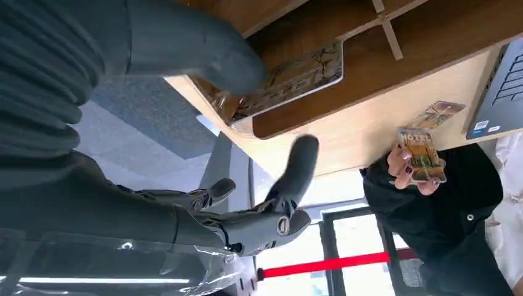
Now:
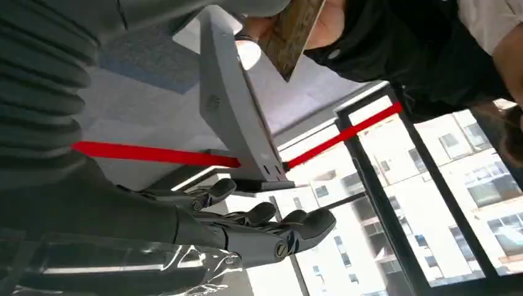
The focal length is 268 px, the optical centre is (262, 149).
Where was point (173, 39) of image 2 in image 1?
[197, 118]
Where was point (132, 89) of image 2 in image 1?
[139, 141]
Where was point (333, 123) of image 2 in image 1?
[317, 223]
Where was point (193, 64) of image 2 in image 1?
[206, 139]
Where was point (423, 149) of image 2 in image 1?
[397, 282]
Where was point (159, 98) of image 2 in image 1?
[161, 156]
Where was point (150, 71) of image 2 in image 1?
[164, 133]
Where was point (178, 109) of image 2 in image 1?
[175, 170]
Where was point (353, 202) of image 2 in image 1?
out of view
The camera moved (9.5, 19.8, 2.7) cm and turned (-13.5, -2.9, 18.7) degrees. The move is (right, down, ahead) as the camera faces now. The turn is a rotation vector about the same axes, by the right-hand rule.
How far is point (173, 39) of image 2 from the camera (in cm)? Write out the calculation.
Match in image 1: (197, 118)
Lens distortion: small
With the camera's turn undone = (197, 118) rotated by (13.5, 2.9, -18.7) degrees = (191, 75)
Disparity in y = 75 - 39 = 36 px
Pixels from centre = 75 - 149 = -74 px
Depth = (focal length * move down - pixels from centre * move ahead) / disparity = (268 * 19.8 - (-74) * 2.7) / 36 = (5306.4 - (-199.8)) / 36 = 5506.2 / 36 = 152.9 cm
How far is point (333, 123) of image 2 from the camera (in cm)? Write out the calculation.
Match in image 1: (317, 223)
Lens distortion: small
With the camera's turn undone = (317, 223) rotated by (13.5, 2.9, -18.7) degrees = (340, 137)
Disparity in y = 137 - 123 = 14 px
Pixels from centre = 137 - 149 = -12 px
Depth = (focal length * move down - pixels from centre * move ahead) / disparity = (268 * 19.8 - (-12) * 2.7) / 14 = (5306.4 - (-32.4)) / 14 = 5338.8 / 14 = 381.3 cm
